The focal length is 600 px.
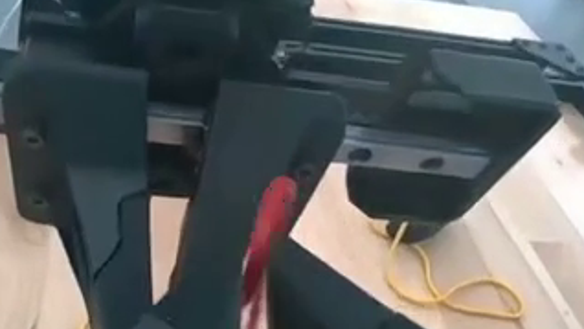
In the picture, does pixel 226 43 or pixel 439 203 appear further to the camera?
pixel 439 203

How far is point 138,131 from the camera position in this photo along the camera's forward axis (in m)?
0.122

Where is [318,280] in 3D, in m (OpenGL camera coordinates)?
(0.004, -0.017, -0.088)

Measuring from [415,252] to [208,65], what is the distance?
0.983ft

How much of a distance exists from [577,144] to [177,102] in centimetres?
51.8

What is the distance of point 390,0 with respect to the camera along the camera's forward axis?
0.717 meters

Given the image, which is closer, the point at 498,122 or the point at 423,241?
the point at 498,122

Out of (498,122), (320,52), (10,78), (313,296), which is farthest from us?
(320,52)

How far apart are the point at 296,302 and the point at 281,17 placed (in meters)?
0.079

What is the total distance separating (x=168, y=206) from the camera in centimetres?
37.5

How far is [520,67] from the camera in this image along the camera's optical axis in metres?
0.155

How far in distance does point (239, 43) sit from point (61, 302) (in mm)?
219

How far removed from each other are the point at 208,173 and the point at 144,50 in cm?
3.4

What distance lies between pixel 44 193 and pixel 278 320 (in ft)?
0.235

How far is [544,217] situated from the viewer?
0.481m

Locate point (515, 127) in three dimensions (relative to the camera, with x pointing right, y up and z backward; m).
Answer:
(0.053, 0.009, -0.155)

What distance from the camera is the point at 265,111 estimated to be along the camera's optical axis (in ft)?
0.422

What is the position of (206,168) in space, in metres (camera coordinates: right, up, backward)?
(-0.018, -0.001, -0.124)

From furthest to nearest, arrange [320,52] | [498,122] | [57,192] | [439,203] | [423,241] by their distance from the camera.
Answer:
[320,52] → [423,241] → [439,203] → [498,122] → [57,192]

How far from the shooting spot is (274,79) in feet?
0.505

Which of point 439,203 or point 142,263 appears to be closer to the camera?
point 142,263

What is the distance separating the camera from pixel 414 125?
0.529ft

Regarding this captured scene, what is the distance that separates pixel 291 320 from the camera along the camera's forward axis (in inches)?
3.56
